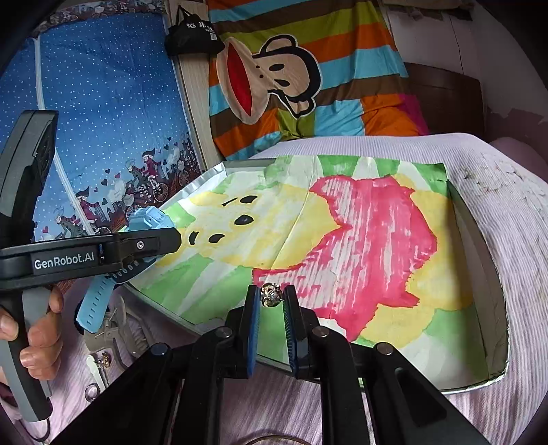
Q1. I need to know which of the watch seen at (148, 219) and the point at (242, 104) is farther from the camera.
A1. The point at (242, 104), it's more distant.

